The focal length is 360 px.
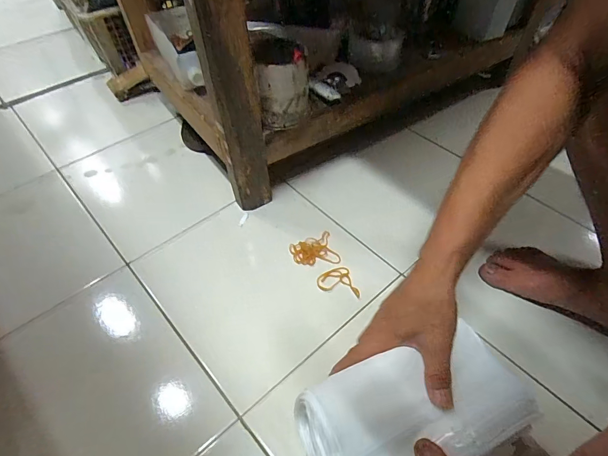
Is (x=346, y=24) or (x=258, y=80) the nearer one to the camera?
(x=258, y=80)

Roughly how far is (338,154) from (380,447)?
0.57m

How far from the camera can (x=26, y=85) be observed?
4.078 ft

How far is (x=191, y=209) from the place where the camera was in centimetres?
77.4

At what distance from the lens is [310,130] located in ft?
1.90

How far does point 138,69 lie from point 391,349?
0.84m

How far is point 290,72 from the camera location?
494 millimetres

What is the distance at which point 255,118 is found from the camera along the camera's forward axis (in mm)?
520

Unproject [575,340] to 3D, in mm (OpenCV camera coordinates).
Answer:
(374, 155, 473)

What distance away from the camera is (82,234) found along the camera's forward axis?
2.269 feet

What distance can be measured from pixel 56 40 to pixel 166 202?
0.83m

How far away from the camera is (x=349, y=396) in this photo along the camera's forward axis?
30.5cm

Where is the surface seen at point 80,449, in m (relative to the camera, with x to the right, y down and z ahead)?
(-0.269, 0.267, 0.427)

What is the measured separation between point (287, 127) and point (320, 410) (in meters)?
0.40

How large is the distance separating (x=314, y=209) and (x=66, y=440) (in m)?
0.47

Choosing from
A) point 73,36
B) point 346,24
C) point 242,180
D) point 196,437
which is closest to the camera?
point 196,437

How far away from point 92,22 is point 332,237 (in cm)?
69.9

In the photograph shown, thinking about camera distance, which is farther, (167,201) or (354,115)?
(167,201)

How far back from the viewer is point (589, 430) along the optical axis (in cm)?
39.0

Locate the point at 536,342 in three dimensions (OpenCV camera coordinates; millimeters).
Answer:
(330, 163, 488)

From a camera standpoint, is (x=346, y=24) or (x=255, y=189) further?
(x=346, y=24)

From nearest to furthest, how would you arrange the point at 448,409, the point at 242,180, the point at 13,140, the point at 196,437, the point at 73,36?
the point at 448,409 → the point at 196,437 → the point at 242,180 → the point at 13,140 → the point at 73,36

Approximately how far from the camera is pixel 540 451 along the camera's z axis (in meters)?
0.38
